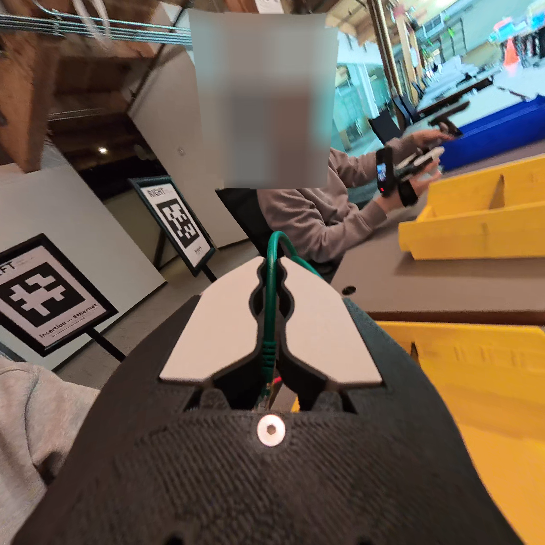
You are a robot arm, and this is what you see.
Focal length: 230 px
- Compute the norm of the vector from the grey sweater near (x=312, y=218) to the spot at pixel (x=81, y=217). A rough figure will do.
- About 4.8 m, straight-line.
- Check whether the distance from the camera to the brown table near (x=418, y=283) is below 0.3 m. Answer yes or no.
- No
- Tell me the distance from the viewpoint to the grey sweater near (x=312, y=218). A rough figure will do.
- About 0.8 m from the camera.
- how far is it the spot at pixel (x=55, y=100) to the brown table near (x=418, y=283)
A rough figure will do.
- Around 5.1 m.
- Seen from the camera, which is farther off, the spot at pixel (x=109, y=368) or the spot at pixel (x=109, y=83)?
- Farther: the spot at pixel (x=109, y=83)
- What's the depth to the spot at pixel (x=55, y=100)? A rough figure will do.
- Around 3.3 m.
